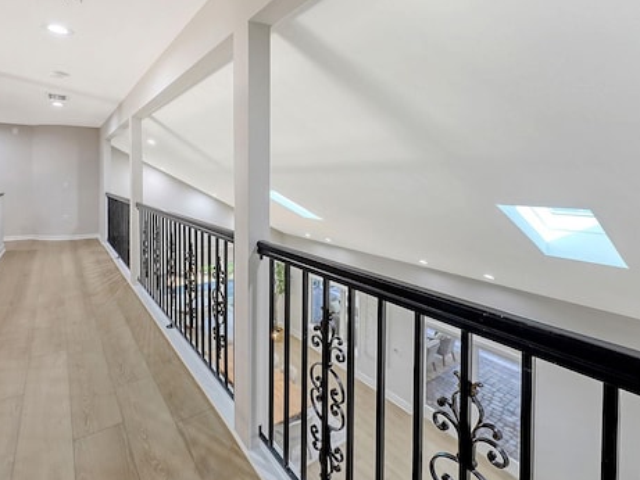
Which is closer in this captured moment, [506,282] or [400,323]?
[506,282]

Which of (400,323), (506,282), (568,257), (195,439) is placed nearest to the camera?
(195,439)

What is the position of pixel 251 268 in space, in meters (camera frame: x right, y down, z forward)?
(-0.30, 0.12, 1.80)

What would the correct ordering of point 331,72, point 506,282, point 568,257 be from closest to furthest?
point 331,72
point 568,257
point 506,282

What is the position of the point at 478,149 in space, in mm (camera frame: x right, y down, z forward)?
(1010, -594, 2827)

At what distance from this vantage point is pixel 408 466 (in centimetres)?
549

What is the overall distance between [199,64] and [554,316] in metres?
4.93

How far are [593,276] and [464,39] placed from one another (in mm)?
2990

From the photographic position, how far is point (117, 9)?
232 cm

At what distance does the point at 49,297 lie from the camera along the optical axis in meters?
3.59

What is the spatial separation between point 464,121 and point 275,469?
6.94ft

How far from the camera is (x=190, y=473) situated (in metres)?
1.56

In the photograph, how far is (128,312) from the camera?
3273 mm

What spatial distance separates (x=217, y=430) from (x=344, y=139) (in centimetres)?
235

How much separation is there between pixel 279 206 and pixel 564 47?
6.04m

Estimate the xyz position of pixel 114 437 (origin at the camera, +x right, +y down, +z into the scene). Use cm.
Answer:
(-88, 84, 170)

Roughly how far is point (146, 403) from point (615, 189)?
2.90 metres

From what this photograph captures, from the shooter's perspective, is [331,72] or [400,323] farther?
[400,323]

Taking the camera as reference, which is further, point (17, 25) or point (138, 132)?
point (138, 132)

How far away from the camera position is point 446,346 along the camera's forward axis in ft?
21.8

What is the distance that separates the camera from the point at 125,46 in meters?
2.94

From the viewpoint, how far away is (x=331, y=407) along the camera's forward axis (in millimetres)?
1449

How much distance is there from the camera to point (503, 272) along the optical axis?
4.92m
